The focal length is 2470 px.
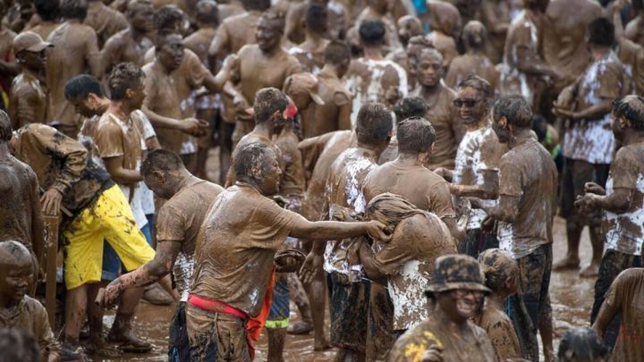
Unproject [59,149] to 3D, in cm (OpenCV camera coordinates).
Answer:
(-207, -25, 1941)

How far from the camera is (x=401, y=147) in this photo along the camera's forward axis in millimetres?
17141

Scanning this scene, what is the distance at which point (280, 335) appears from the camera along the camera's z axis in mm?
19844

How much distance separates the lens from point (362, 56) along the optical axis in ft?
105

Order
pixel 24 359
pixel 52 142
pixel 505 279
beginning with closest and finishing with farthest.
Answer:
1. pixel 24 359
2. pixel 505 279
3. pixel 52 142

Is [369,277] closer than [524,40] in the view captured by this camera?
Yes

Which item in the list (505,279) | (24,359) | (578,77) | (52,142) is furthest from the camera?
(578,77)

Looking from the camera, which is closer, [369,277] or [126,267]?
[369,277]

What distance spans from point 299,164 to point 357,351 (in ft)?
12.6

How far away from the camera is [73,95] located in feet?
71.6

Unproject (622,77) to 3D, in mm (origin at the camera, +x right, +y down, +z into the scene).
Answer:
(3215, -1106, 26422)

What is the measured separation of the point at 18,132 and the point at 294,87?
4831 mm

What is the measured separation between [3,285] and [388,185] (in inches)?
141

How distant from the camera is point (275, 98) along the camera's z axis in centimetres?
2012

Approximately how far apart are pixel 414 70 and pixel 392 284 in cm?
1010

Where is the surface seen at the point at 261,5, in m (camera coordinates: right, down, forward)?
(-0.76, -2.24, 31.41)

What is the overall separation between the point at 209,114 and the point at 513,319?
12.6 m

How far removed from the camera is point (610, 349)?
18359mm

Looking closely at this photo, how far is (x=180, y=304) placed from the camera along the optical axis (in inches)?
678

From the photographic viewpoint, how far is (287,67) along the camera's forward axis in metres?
27.4

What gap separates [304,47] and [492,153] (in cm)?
889

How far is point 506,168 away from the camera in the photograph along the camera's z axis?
19250 millimetres

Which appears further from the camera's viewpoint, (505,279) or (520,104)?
(520,104)
